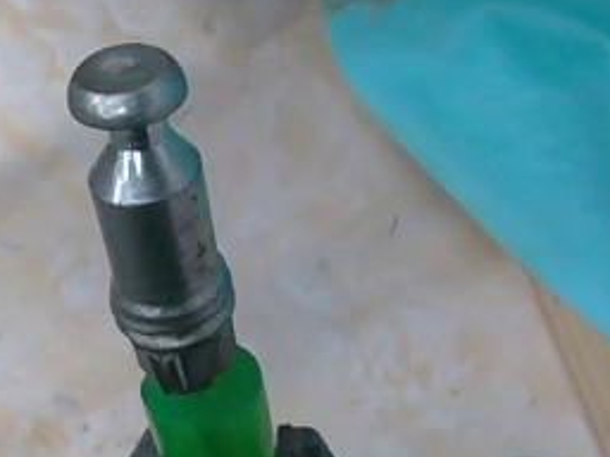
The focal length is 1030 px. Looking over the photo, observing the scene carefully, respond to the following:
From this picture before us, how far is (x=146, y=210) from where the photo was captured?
0.276 feet

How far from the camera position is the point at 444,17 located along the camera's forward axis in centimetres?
34.5

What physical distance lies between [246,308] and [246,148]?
0.061 m

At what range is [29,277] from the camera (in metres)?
0.382

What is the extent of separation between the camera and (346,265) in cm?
39.0

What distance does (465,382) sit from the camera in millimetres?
383

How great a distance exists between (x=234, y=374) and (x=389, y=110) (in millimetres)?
251

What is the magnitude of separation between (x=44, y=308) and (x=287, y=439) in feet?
0.878

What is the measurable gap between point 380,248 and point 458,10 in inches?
3.72

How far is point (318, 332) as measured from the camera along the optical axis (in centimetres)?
38.4

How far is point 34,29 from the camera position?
402mm

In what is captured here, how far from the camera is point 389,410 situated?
37.9 centimetres

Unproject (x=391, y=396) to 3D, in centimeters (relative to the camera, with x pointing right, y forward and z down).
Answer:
(3.2, 38.1, 6.3)

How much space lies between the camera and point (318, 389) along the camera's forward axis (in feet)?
1.245

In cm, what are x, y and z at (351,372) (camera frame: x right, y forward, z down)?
(1.7, 38.1, 5.4)

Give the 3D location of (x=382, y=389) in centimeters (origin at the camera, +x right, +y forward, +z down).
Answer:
(2.8, 38.1, 6.0)
